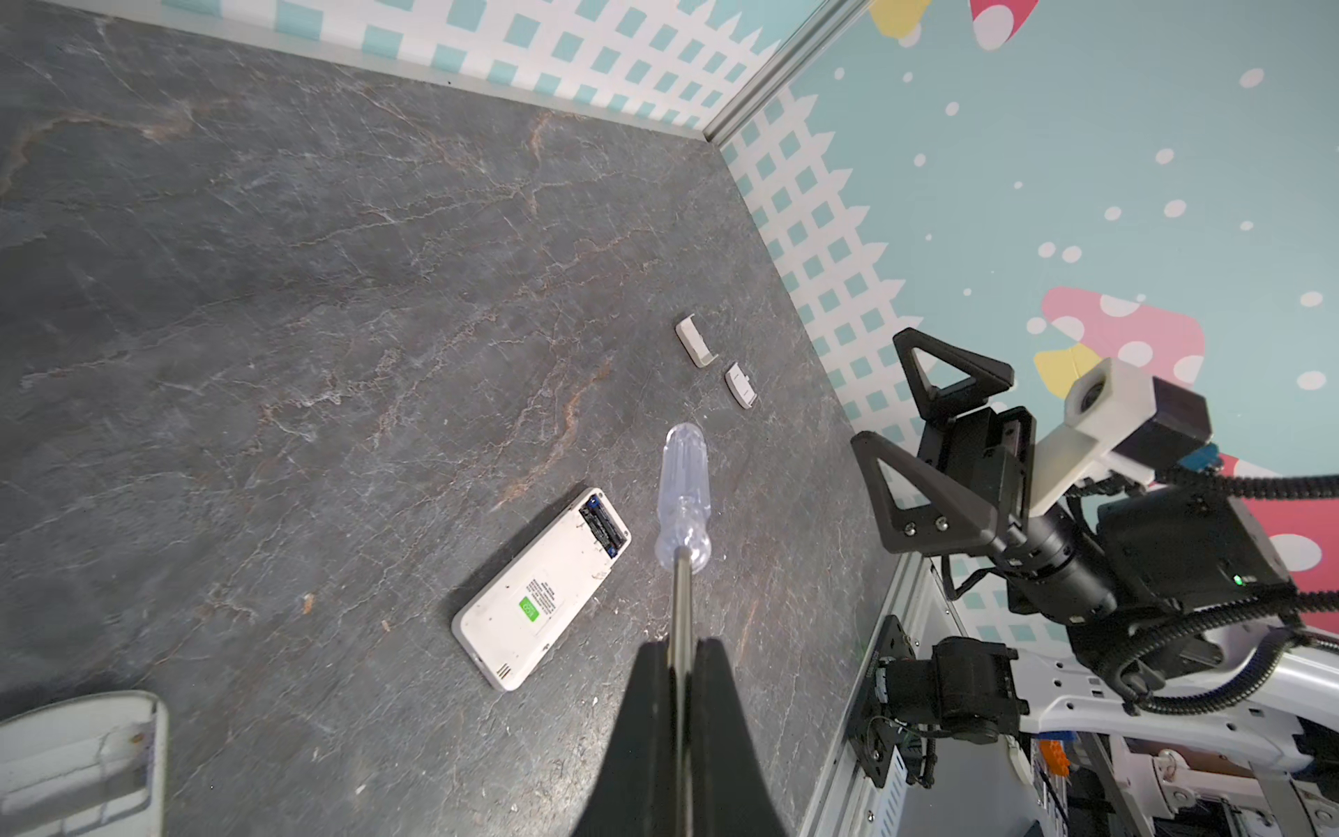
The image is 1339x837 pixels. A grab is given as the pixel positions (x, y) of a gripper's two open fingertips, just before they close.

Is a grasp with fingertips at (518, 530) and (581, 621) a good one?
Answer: Yes

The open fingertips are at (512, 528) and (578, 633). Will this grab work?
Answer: Yes

